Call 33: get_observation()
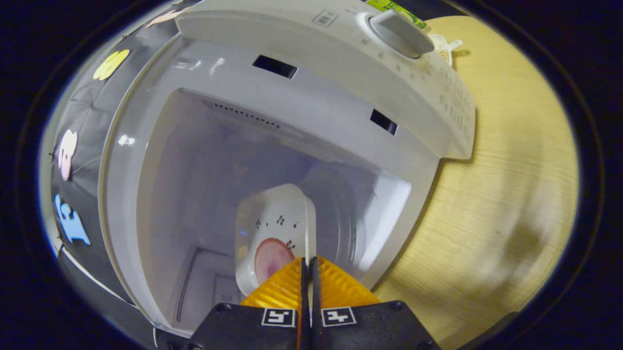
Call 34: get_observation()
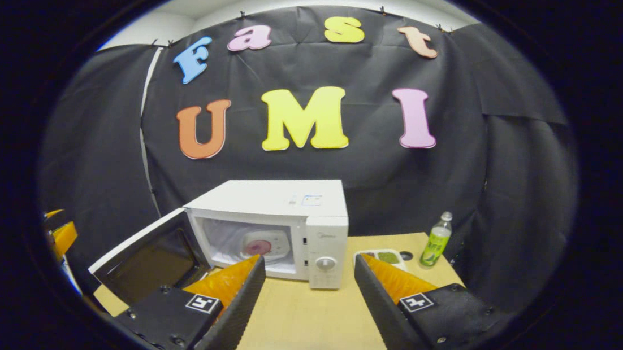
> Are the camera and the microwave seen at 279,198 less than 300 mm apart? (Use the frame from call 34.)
no
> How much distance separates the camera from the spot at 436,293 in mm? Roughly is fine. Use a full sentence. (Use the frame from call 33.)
The distance between the lens and the spot at 436,293 is 92 mm.
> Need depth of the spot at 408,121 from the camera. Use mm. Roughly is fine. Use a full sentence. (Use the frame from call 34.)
The spot at 408,121 has a depth from the camera of 655 mm.
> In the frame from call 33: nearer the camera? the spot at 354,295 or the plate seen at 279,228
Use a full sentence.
Of the spot at 354,295 and the plate seen at 279,228, the shallower in depth is the spot at 354,295.
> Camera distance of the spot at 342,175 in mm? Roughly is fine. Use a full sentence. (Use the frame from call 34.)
The camera's distance to the spot at 342,175 comes out to 747 mm.
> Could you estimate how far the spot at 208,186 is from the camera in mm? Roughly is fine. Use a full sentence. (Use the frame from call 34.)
Seen from the camera, the spot at 208,186 lies at a depth of 792 mm.
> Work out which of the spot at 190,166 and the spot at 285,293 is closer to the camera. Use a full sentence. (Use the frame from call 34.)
Between the spot at 190,166 and the spot at 285,293, the one more in the foreground is the spot at 285,293.
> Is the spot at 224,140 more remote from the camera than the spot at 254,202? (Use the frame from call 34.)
yes
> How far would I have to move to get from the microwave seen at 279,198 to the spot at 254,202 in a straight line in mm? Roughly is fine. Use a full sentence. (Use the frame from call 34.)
A string stretched from the microwave seen at 279,198 to the spot at 254,202 would measure 67 mm.
